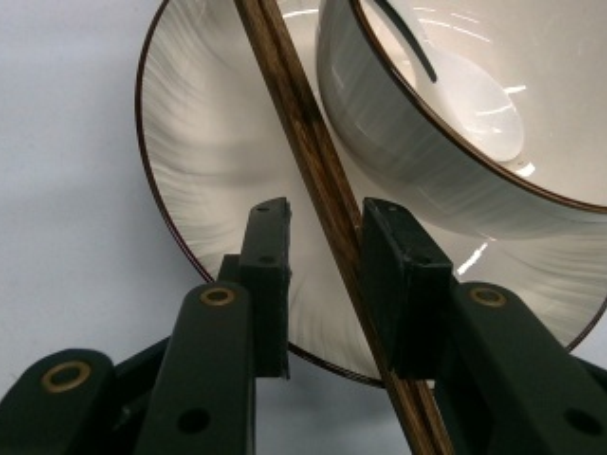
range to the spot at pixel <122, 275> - 13.4 cm
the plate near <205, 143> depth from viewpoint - 14.4 cm
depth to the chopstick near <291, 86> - 10.4 cm
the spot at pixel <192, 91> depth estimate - 14.3 cm
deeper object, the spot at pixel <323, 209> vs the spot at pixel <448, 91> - the spot at pixel <448, 91>
